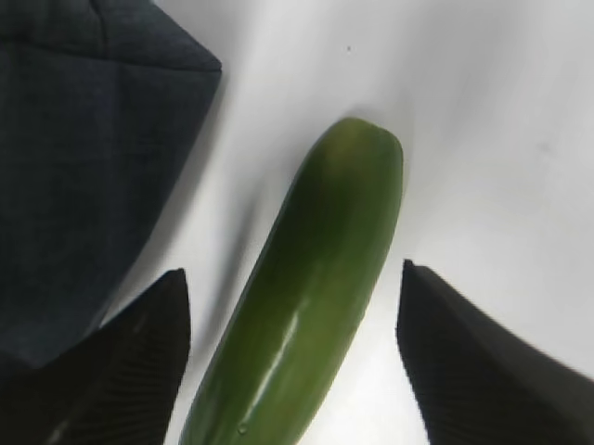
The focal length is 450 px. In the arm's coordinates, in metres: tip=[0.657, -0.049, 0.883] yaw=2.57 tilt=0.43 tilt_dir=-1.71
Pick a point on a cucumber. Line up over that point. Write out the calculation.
Cucumber: at (291, 328)
Going straight down, the gripper lands at: (313, 273)
Gap right in the picture ≈ -0.008 m
Gap up in the picture ≈ -0.019 m
Picture right, in the arm's axes = (cos(yaw), sin(yaw)) = (cos(2.57), sin(2.57)) = (-0.841, 0.541)
Picture up, in the arm's axes = (-sin(yaw), cos(yaw)) = (-0.541, -0.841)
Move = gap right × picture right + gap up × picture up = -0.008 × (-0.841, 0.541) + (-0.019) × (-0.541, -0.841) = (0.017, 0.012) m
Target = tip + move = (0.657, -0.049) + (0.017, 0.012) = (0.674, -0.037) m
Distance to move = √(0.017² + 0.012²) = 0.021 m
Lined up before moving (within 0.02 m)? 0.021 ≥ 0.02, so no
